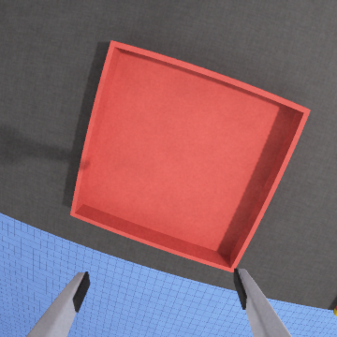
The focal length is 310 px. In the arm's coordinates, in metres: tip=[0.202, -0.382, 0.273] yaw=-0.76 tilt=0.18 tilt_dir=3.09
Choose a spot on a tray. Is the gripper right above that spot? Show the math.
Tray: at (182, 155)
Where the gripper would land: (190, 162)
Error right in the picture ≈ -0.008 m
Error up in the picture ≈ 0.009 m
Picture right, in the arm's axes = (cos(yaw), sin(yaw)) = (cos(-0.76), sin(-0.76)) = (0.725, -0.689)
Picture up, in the arm's axes = (-sin(yaw), cos(yaw)) = (0.689, 0.725)
Move = error right × picture right + error up × picture up = -0.008 × (0.725, -0.689) + 0.009 × (0.689, 0.725) = (0.000, 0.012) m
New position = tip + move = (0.202, -0.382) + (0.000, 0.012) = (0.202, -0.370) m
Length of the move = √(0.000² + 0.012²) = 0.012 m
Lined up (within 0.02 m)? 0.012 < 0.02, so yes
